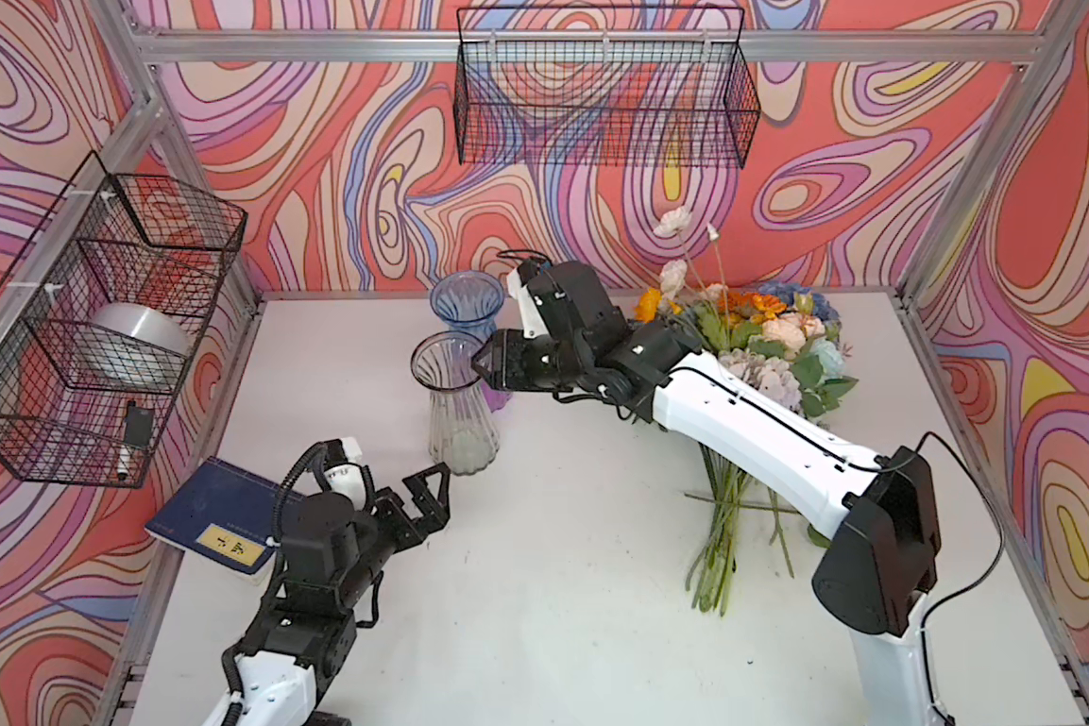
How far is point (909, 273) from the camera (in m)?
1.26
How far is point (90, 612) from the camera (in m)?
0.82
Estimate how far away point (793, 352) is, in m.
0.97
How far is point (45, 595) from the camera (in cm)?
76.6
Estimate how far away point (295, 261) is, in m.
1.22
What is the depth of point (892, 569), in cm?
50.5
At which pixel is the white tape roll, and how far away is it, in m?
(139, 346), 0.712 m
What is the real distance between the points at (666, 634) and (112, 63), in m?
1.02
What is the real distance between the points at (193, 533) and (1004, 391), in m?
1.18
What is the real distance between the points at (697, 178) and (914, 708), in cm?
79.4
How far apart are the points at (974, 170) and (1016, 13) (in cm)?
23.0
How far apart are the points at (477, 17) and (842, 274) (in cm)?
78.6
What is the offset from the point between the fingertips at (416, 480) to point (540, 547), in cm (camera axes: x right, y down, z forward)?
14.8, 10.8, 9.9
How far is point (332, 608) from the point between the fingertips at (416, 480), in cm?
22.2
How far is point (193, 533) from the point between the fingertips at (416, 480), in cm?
33.3
